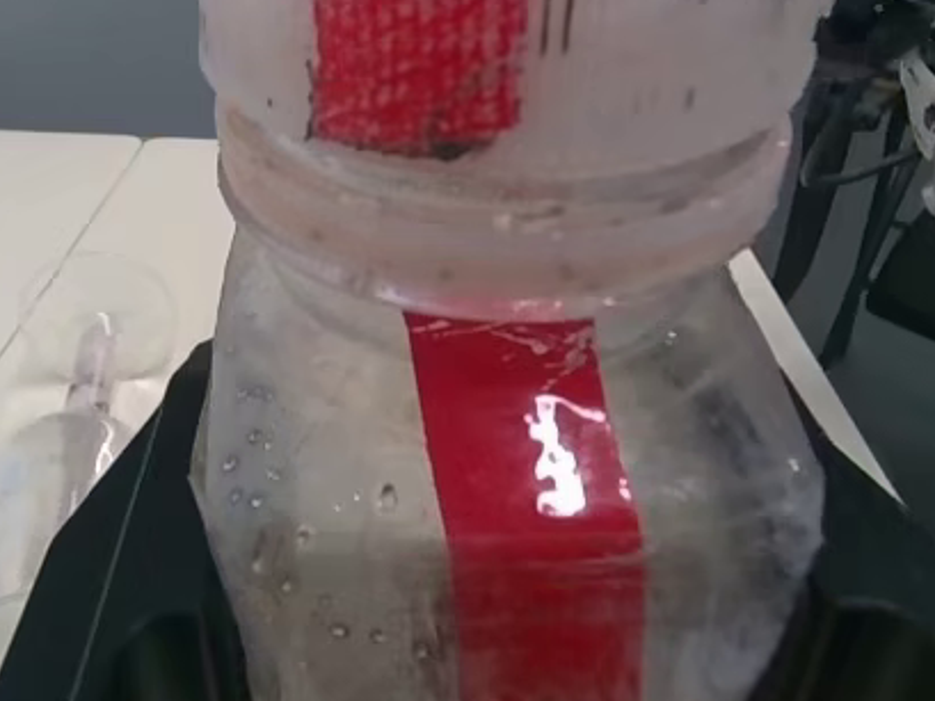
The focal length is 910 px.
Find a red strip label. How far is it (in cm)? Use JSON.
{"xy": [536, 672], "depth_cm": 6.0}
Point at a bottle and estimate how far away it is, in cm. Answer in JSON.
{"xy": [506, 476], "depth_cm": 5.7}
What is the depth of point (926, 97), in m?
0.28
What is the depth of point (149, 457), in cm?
7.0
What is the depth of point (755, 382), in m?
0.07
